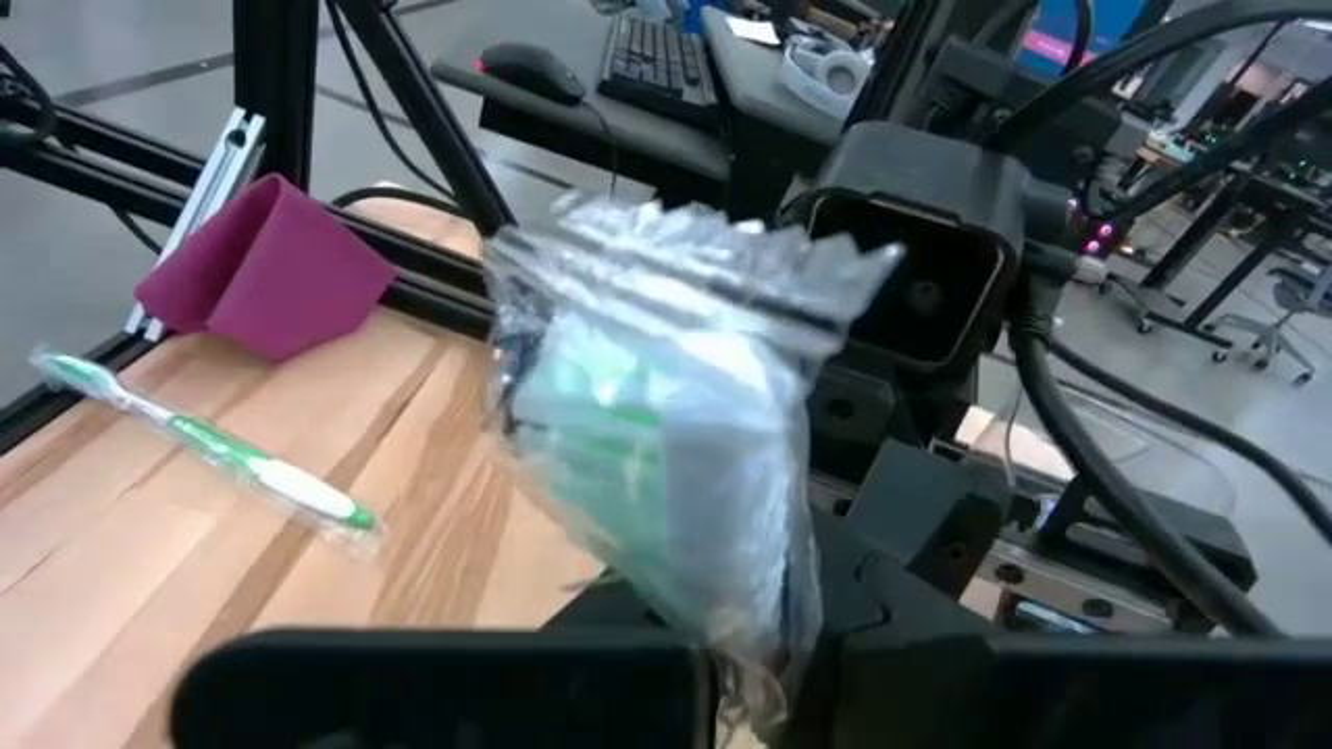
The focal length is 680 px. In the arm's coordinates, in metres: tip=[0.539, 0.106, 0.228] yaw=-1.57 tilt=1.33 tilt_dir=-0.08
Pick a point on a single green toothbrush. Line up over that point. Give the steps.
Single green toothbrush: pixel (209, 450)
Spot straight below the gripper: below the picture
Gap right in the picture ≈ -0.186 m
Gap up in the picture ≈ 0.184 m
Picture right, in the arm's axes = (cos(yaw), sin(yaw)) = (cos(-1.57), sin(-1.57)) = (0.001, -1.000)
Picture up, in the arm's axes = (-sin(yaw), cos(yaw)) = (1.000, 0.001)
Move = gap right · picture right + gap up · picture up = -0.186 · (0.001, -1.000) + 0.184 · (1.000, 0.001) = (0.184, 0.186) m
Goal = tip + move = (0.539, 0.106) + (0.184, 0.186) = (0.723, 0.292) m
Length of the move = √(0.184² + 0.186²) = 0.262 m
Lined up before moving (within 0.02 m)? 0.262 ≥ 0.02, so no
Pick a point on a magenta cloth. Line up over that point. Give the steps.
Magenta cloth: pixel (273, 263)
Spot straight below the gripper: below the picture
Gap right in the picture ≈ -0.199 m
Gap up in the picture ≈ 0.282 m
Picture right, in the arm's axes = (cos(yaw), sin(yaw)) = (cos(-1.57), sin(-1.57)) = (0.001, -1.000)
Picture up, in the arm's axes = (-sin(yaw), cos(yaw)) = (1.000, 0.001)
Move = gap right · picture right + gap up · picture up = -0.199 · (0.001, -1.000) + 0.282 · (1.000, 0.001) = (0.282, 0.199) m
Goal = tip + move = (0.539, 0.106) + (0.282, 0.199) = (0.821, 0.305) m
Length of the move = √(0.282² + 0.199²) = 0.345 m
Lined up before moving (within 0.02 m)? 0.345 ≥ 0.02, so no
